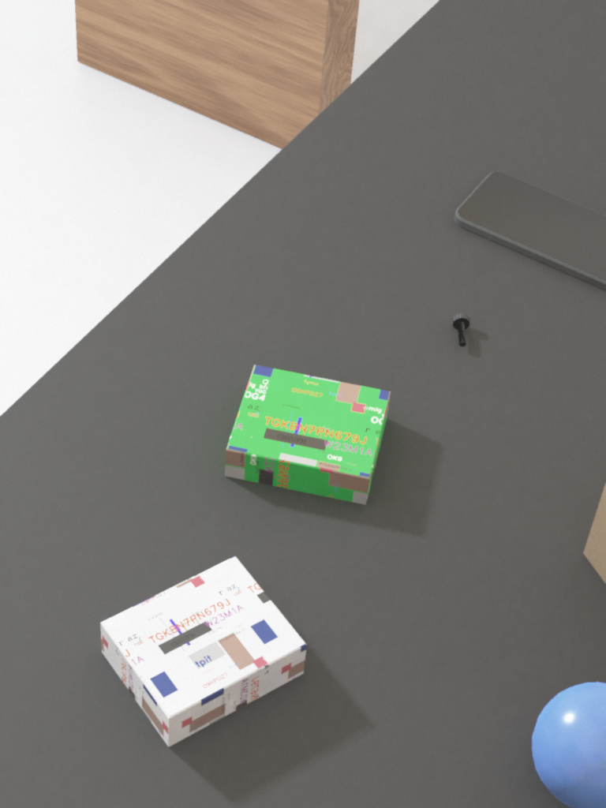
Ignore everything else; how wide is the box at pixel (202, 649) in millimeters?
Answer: 92 millimeters
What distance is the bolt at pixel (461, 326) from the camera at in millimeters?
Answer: 1062 millimeters
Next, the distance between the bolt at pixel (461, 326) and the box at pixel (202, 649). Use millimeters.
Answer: 330 millimeters
